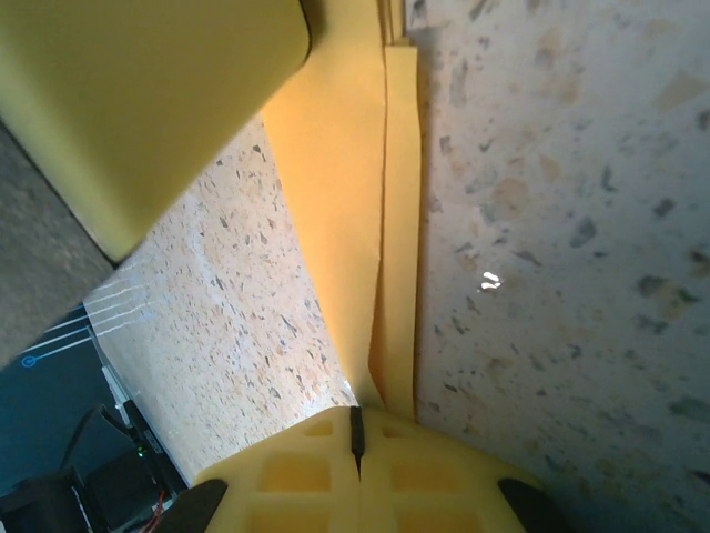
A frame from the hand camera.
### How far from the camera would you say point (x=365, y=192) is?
Approx. 0.069 m

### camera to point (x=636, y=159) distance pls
Approx. 0.040 m

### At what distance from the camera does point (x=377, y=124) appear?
Approx. 0.062 m

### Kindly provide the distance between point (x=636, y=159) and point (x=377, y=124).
Approx. 0.033 m

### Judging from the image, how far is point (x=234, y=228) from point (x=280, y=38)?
Approx. 0.065 m

